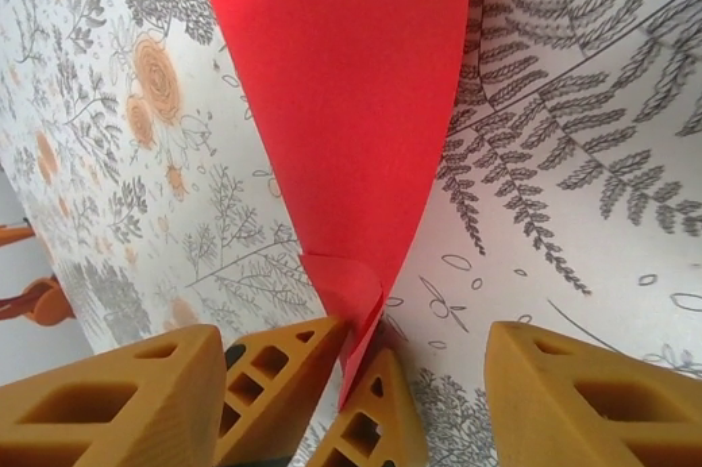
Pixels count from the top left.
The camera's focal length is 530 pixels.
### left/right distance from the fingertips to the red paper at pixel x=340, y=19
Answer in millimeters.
Best guess: 4 millimeters to the left.

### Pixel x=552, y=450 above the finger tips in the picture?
No.

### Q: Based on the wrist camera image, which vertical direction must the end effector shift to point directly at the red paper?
Up, as the camera sees it.

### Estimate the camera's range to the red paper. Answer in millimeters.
About 137 millimeters from the camera.

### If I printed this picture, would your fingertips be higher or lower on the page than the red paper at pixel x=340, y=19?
The fingertips are lower in the picture.

